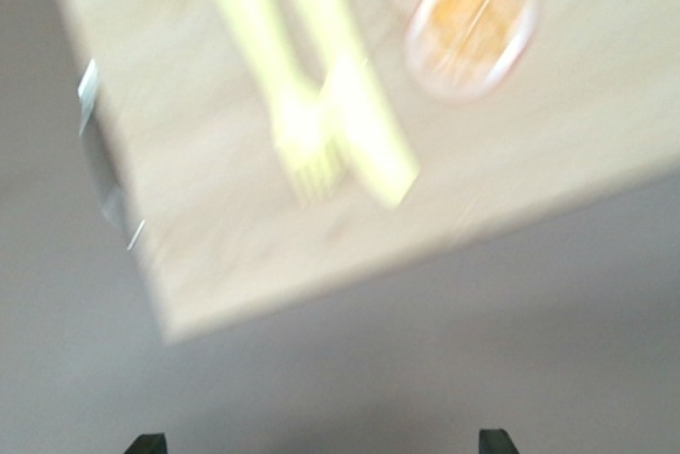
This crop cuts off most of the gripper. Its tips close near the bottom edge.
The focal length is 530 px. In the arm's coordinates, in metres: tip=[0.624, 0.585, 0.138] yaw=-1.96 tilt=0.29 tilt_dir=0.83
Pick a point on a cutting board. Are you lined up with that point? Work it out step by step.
Cutting board: pixel (634, 85)
Where the gripper would land: (403, 350)
Error right in the picture ≈ 0.115 m
Error up in the picture ≈ 0.135 m
Picture right, in the arm's axes = (cos(yaw), sin(yaw)) = (cos(-1.96), sin(-1.96)) = (-0.379, -0.925)
Picture up, in the arm's axes = (-sin(yaw), cos(yaw)) = (0.925, -0.379)
Move = error right * picture right + error up * picture up = 0.115 * (-0.379, -0.925) + 0.135 * (0.925, -0.379) = (0.081, -0.158) m
Target = tip + move = (0.624, 0.585) + (0.081, -0.158) = (0.705, 0.427) m
Distance to move = sqrt(0.081^2 + (-0.158)^2) = 0.178 m
Lined up (within 0.02 m)? 0.178 >= 0.02, so no
